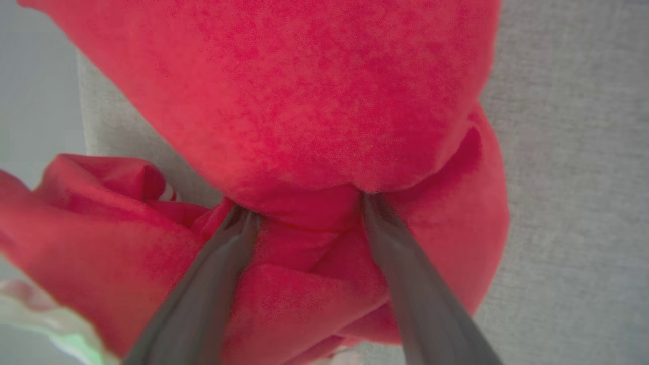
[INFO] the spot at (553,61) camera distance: 0.07 m
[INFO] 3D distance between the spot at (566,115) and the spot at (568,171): 0.02 m
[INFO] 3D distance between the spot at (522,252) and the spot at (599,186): 0.03 m
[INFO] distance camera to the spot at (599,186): 0.08 m
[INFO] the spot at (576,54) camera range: 0.07 m
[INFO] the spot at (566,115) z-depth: 0.08 m
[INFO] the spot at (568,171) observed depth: 0.08 m
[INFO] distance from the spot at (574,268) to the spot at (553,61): 0.08 m
